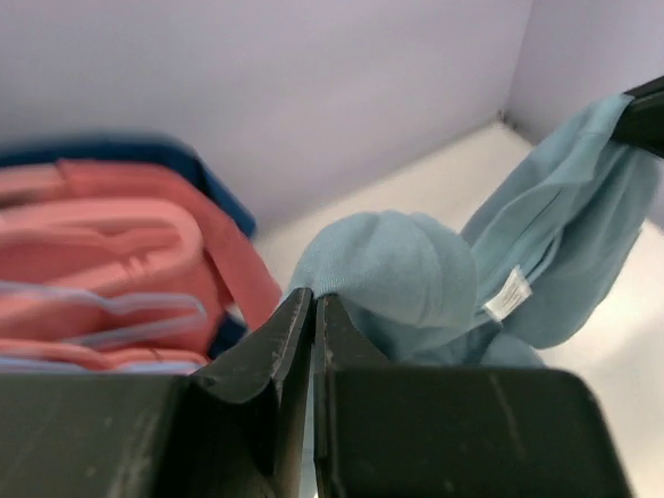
| pixel (392,11) depth | 63.7 cm |
| pixel (293,208) distance from viewpoint | 81.1 cm |
| pixel (392,11) to pixel (573,163) straight line | 50.9 cm |
